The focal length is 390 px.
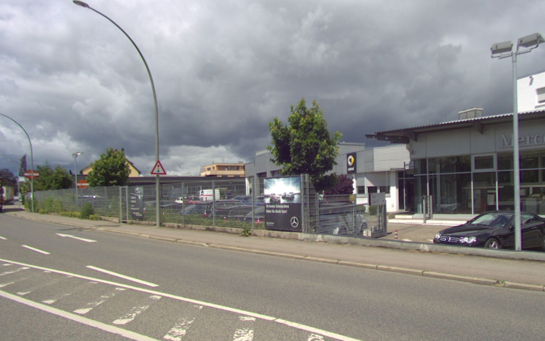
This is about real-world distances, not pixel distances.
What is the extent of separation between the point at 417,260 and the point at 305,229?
470 centimetres

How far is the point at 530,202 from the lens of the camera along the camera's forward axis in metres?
22.1

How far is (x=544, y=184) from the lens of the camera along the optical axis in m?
21.9

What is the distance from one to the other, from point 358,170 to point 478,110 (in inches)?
368

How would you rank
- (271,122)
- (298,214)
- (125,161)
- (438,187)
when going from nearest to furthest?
(298,214) < (271,122) < (438,187) < (125,161)

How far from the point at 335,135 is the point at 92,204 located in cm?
1926

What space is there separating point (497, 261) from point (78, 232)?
18039 mm

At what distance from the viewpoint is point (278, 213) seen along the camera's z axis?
13257 millimetres

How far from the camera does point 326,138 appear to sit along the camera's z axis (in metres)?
15.1

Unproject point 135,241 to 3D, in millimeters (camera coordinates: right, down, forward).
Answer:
(-5148, 2610, 14765)

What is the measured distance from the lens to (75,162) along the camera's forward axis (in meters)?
33.4

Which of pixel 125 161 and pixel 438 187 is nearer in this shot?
pixel 438 187

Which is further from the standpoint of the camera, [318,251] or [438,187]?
[438,187]

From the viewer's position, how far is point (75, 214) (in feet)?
97.3

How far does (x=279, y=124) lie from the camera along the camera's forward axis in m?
15.3

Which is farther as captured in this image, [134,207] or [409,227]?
[134,207]

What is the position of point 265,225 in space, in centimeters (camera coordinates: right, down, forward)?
(-25, 195, 1398)

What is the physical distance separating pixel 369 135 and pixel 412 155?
2796 millimetres

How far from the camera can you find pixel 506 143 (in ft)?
62.1

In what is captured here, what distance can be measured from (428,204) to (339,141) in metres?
9.34

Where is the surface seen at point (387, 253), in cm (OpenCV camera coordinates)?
(287, 201, 942)

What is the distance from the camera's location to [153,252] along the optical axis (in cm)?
1147

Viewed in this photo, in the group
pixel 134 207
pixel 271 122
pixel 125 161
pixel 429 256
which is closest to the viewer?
pixel 429 256
